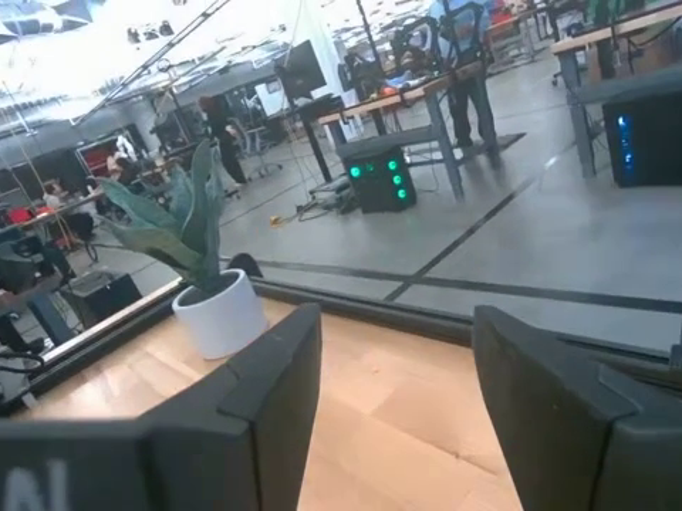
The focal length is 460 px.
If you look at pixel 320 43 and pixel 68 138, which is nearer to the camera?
pixel 320 43

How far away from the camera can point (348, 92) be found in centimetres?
368.8

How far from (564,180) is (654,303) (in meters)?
1.537

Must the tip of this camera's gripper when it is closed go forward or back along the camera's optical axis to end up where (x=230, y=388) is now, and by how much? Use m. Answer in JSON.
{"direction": "back", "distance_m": 0.042}

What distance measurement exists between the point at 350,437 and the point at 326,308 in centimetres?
22.4

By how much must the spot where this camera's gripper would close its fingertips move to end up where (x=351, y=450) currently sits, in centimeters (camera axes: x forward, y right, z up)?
(23.1, -0.7, -12.6)

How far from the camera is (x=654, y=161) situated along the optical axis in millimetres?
2279

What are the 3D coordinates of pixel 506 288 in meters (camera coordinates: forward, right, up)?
(2.015, 0.739, -0.148)

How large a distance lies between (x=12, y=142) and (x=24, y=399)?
13.732ft

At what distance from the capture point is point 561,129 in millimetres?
3785

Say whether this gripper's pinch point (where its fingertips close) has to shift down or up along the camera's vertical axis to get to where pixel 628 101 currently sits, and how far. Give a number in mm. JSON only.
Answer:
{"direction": "up", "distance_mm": 805}

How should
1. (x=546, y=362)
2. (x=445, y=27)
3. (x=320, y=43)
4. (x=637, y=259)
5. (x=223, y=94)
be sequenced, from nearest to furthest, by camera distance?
(x=546, y=362), (x=637, y=259), (x=445, y=27), (x=320, y=43), (x=223, y=94)

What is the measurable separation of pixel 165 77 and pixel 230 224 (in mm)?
1497

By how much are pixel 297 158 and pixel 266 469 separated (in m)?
4.828

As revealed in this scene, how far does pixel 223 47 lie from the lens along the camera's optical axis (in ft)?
14.449

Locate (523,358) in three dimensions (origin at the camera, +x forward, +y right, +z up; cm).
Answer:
(7.9, 3.2, -1.8)

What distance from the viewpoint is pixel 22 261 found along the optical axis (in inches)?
21.37

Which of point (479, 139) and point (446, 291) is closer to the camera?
point (446, 291)

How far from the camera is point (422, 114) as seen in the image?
3.679 m

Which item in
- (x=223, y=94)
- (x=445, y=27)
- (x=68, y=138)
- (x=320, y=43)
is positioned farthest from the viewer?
(x=223, y=94)

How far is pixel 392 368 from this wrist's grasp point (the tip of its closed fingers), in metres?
0.319

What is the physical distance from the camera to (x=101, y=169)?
4.228 metres

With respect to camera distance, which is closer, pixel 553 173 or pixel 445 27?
pixel 553 173

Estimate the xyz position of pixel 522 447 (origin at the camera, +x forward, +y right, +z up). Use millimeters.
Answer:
(81, 33, -35)

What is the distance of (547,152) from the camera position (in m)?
3.459

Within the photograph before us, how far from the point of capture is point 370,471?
31.5 centimetres

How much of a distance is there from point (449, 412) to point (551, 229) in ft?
7.506
